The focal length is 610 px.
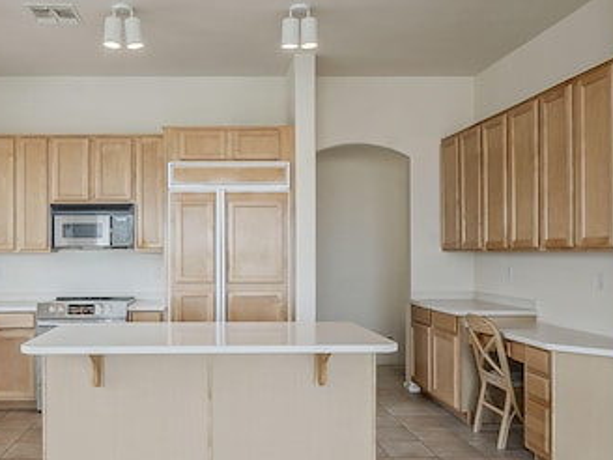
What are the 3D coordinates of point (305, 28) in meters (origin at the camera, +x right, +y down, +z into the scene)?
(-0.03, -1.26, 3.89)

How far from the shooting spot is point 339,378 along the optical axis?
3.35m

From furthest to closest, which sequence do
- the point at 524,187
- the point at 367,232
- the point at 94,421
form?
the point at 367,232, the point at 524,187, the point at 94,421

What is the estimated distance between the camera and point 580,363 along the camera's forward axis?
373 cm

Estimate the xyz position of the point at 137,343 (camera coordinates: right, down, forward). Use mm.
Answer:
(-862, 575, 2967)

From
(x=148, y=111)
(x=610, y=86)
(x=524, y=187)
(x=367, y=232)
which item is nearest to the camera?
(x=610, y=86)

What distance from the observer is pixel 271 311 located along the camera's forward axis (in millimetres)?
4999

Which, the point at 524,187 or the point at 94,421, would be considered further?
the point at 524,187

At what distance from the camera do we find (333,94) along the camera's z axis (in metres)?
5.94

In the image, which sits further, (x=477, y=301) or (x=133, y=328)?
(x=477, y=301)

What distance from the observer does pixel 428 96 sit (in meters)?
6.07

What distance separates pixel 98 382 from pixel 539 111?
132 inches

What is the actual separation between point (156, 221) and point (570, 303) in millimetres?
3279

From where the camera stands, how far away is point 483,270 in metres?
5.93

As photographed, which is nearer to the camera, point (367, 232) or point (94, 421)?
point (94, 421)

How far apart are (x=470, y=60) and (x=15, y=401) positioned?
16.1ft

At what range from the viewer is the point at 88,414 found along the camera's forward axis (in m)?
3.12

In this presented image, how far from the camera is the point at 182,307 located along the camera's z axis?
4.89 m

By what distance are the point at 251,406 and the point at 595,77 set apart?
2746 millimetres

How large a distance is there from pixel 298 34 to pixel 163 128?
65.0 inches

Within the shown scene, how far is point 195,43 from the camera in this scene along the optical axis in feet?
15.6

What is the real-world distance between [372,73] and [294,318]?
2.46 m

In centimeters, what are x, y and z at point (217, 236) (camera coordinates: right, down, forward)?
(-74, 6, 493)
